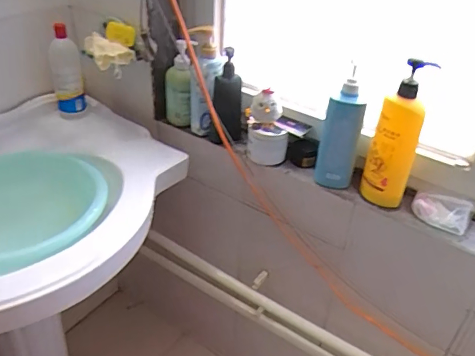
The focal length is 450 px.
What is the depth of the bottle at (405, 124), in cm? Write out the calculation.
Edge pixels: (419, 59), (377, 206)
Physical span ≈ 26.4 cm
Span in pixels = √((419 − 377)² + (206 − 59)²) = 153 px
Distance from the camera = focal length × physical span / span in pixels = 450 × 26.4 / 153 = 77.6 cm
